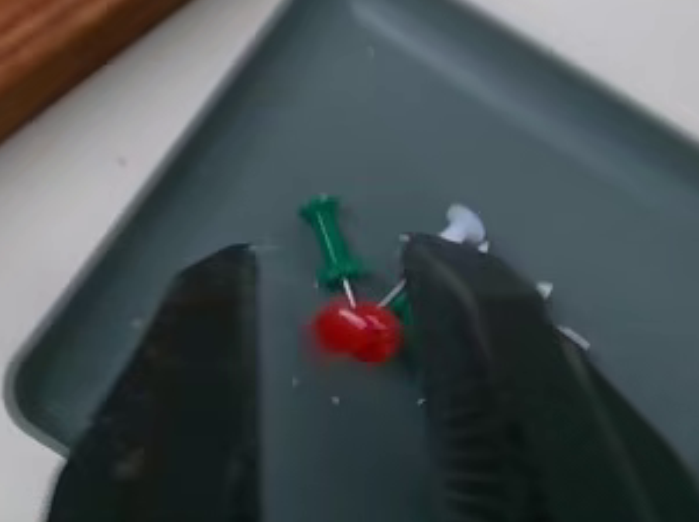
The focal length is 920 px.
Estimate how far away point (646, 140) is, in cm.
15.8
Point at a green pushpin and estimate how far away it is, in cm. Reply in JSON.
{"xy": [340, 267], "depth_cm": 14.0}
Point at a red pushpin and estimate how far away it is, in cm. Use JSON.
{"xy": [361, 332], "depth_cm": 13.7}
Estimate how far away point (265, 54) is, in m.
0.151
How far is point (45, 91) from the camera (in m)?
0.142
